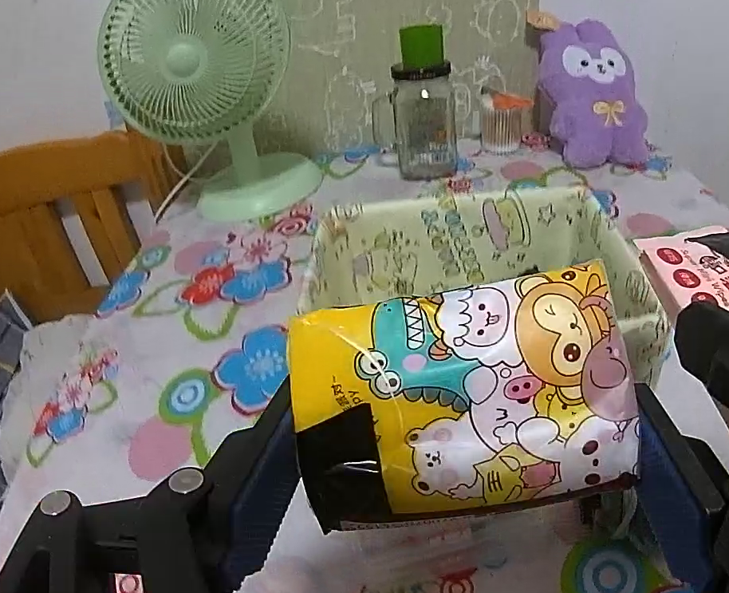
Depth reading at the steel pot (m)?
can't see any steel pot
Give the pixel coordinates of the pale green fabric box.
(378,256)
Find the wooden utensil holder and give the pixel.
not in frame
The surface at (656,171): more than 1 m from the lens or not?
no
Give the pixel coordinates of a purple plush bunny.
(595,88)
